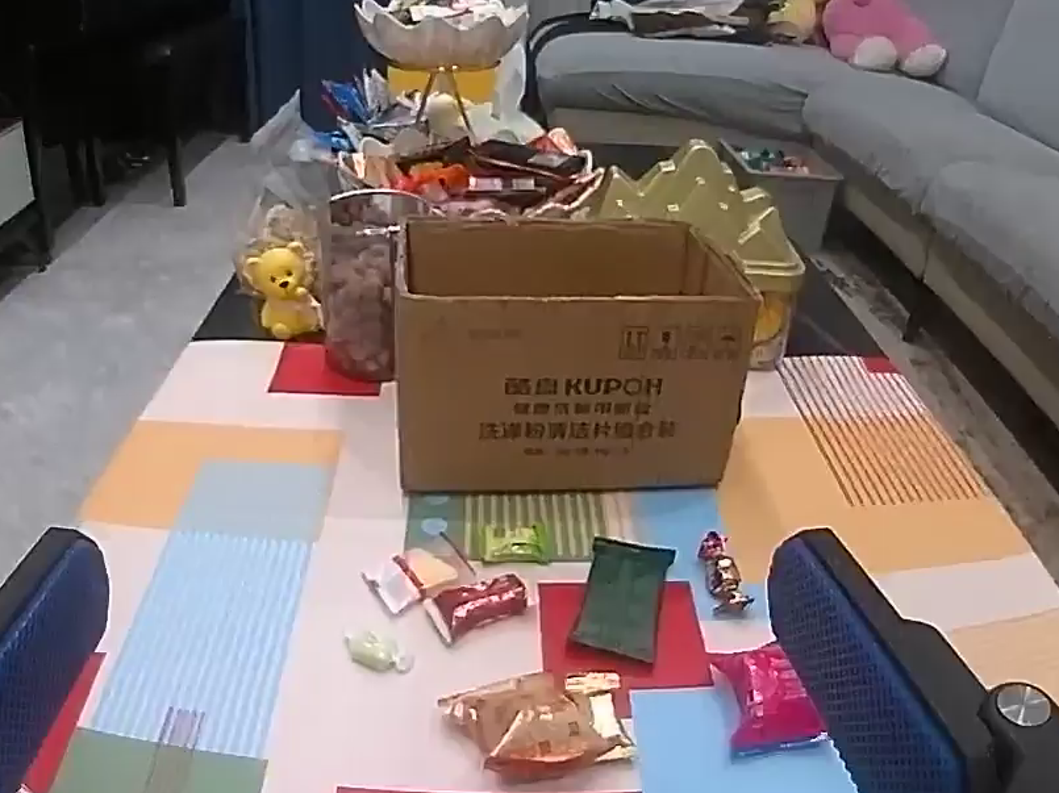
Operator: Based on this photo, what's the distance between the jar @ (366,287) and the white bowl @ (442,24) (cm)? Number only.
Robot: 31.9
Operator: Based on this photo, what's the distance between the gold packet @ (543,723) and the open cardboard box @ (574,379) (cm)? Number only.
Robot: 22.8
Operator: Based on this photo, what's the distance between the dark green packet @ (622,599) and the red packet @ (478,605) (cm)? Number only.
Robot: 8.8
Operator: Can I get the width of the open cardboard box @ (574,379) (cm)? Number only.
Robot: 23.1
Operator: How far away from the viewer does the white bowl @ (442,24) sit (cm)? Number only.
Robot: 80.4
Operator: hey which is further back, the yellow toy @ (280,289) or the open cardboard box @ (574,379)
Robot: yellow toy
